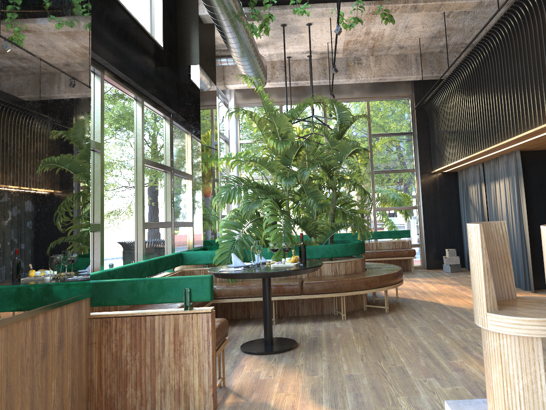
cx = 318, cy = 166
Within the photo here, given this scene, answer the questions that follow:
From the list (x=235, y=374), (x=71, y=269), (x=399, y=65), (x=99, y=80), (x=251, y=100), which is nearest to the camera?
(x=71, y=269)

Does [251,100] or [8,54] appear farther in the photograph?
[251,100]

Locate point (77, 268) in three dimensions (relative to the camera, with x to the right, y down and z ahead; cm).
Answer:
(-148, 62, 291)

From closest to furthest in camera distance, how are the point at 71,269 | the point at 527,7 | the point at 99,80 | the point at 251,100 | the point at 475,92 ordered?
the point at 71,269 < the point at 99,80 < the point at 527,7 < the point at 475,92 < the point at 251,100

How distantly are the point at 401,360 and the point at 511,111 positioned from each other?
3.56 metres

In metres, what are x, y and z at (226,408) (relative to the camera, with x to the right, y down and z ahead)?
(-0.59, 1.54, 3.03)

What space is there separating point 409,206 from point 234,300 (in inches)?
225

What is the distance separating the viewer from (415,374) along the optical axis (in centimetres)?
349

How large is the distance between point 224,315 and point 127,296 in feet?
9.63

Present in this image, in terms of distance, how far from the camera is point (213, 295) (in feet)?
10.1

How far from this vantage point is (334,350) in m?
4.23

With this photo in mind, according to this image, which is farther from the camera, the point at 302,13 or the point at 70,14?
the point at 302,13

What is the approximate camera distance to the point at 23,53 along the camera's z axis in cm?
247

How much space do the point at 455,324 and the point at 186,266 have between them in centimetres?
329

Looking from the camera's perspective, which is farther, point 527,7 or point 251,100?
point 251,100

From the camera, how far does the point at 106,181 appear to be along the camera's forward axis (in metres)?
4.35

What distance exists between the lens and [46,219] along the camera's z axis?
8.55ft

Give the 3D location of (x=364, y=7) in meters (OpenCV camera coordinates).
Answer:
(0.62, -2.15, 6.38)

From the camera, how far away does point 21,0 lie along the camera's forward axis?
2.47 meters

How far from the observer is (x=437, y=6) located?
6.46 m

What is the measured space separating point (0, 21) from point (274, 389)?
2.78 m

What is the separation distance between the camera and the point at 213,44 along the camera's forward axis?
7235 millimetres

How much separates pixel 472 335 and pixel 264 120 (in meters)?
3.80
